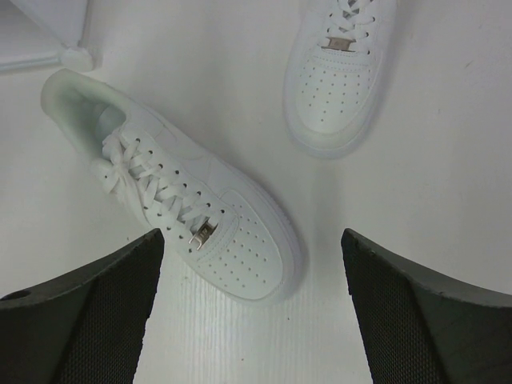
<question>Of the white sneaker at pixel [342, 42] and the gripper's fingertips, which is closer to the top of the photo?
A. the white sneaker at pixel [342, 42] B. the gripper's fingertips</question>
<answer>A</answer>
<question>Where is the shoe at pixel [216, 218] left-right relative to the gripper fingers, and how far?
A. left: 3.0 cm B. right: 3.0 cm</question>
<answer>A</answer>
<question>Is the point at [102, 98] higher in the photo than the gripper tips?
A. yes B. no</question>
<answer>A</answer>
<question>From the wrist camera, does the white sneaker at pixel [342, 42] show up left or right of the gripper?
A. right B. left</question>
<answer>A</answer>
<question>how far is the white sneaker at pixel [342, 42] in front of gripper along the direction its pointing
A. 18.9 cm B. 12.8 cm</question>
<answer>A</answer>
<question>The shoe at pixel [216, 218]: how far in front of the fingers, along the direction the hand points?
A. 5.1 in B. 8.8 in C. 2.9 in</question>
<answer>C</answer>
